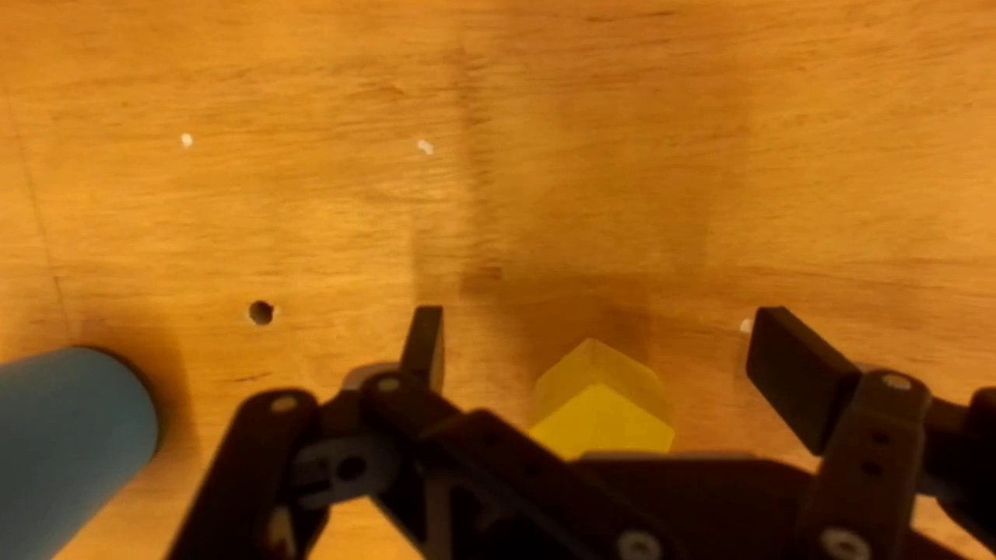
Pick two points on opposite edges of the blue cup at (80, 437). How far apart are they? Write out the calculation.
True size ≈ 6.1 cm
Endpoints: (80, 347), (80, 529)
Size in pixels = 529 - 347 = 182 px
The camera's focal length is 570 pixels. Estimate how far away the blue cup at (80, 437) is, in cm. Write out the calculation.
Distance from the camera = focal length · true size / size in pixels = 570 · 6.1 / 182 = 19.1 cm
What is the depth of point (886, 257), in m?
0.17
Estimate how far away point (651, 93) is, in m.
0.17
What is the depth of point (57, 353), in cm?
20.0
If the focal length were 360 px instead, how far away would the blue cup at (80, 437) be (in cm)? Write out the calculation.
Distance from the camera = focal length · true size / size in pixels = 360 · 6.1 / 182 = 12.1 cm
